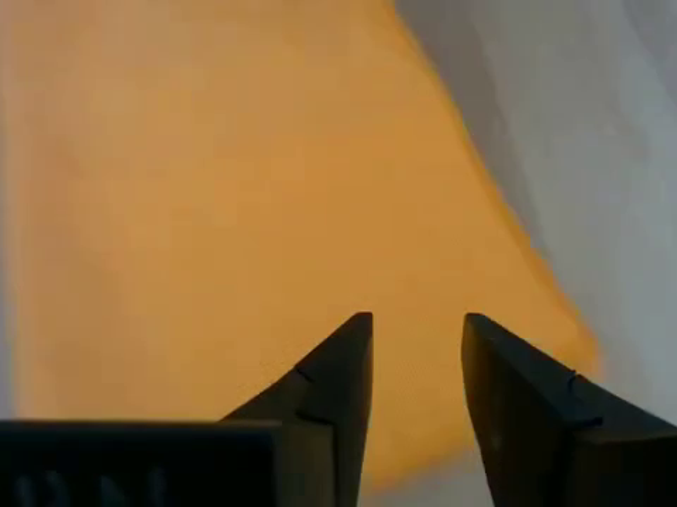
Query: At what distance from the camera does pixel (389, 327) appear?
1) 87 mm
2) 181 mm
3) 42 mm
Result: 2) 181 mm
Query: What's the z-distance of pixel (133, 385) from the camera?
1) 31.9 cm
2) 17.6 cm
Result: 2) 17.6 cm
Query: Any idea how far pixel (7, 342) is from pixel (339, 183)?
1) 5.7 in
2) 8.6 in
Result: 1) 5.7 in
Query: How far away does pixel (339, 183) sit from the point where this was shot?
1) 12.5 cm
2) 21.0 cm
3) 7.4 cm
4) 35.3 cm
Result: 2) 21.0 cm
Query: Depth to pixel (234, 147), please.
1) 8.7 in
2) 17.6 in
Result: 1) 8.7 in
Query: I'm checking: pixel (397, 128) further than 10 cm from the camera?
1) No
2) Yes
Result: 2) Yes
